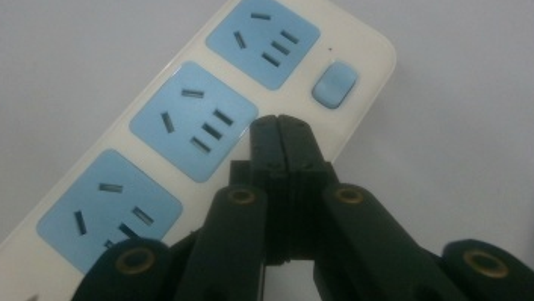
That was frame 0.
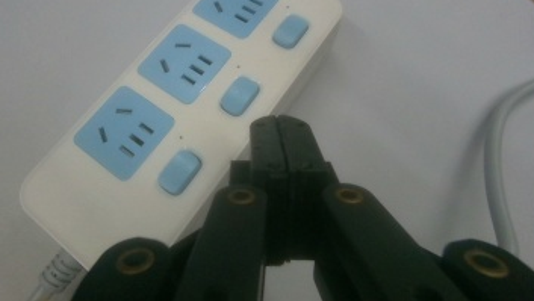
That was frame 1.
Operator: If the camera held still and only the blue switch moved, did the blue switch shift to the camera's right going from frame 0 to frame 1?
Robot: no
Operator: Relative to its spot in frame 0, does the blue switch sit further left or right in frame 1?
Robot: left
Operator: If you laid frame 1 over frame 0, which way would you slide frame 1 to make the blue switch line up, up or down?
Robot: up
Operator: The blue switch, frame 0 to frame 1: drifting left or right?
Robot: left
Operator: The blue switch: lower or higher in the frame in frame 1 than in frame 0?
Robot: lower
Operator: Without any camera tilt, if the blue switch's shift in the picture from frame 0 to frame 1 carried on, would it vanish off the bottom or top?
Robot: bottom
